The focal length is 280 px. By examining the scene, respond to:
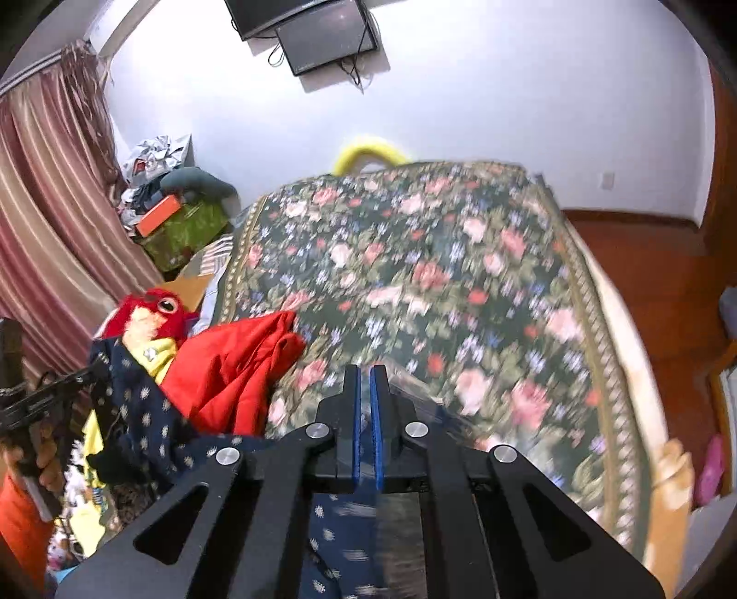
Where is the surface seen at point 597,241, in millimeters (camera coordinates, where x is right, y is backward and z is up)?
(1188, -1026, 313)

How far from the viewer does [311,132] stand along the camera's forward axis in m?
1.221

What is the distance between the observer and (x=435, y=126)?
1.073 meters

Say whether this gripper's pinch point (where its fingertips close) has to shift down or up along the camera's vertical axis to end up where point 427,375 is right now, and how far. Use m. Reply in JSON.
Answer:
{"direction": "down", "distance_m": 0.039}

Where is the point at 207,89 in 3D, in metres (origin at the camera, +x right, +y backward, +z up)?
(-0.843, -1.061, 1.190)

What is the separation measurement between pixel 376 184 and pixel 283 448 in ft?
2.169

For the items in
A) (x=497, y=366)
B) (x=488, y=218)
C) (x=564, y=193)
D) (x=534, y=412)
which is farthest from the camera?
(x=564, y=193)

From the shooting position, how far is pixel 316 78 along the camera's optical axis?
995 millimetres

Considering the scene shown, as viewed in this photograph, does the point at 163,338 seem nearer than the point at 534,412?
No

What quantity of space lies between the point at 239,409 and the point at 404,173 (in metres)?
0.621

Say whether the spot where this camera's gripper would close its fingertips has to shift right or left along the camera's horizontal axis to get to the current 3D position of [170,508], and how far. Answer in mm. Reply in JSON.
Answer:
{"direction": "left", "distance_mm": 46}

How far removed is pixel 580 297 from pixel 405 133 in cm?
112.8

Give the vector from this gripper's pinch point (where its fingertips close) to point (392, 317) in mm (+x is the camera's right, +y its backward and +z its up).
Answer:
(38, -214, 21)

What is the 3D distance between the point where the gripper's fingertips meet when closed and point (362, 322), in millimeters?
226

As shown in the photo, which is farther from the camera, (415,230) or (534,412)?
(415,230)

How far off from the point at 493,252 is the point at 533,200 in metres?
0.221

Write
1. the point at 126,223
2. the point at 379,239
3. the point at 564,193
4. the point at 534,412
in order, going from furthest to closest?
1. the point at 126,223
2. the point at 564,193
3. the point at 379,239
4. the point at 534,412

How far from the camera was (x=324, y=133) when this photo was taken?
1.214m

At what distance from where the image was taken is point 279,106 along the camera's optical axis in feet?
3.710

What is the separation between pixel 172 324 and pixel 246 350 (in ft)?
1.440

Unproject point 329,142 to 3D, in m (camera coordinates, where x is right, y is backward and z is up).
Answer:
(-0.151, -1.247, 0.807)

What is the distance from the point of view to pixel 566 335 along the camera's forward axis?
0.306 m

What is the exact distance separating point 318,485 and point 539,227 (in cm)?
52.7

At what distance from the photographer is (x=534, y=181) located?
55.2 centimetres

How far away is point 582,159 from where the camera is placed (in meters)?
0.927

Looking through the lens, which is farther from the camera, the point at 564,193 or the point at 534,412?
the point at 564,193

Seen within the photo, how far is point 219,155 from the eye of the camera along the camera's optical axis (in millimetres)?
1394
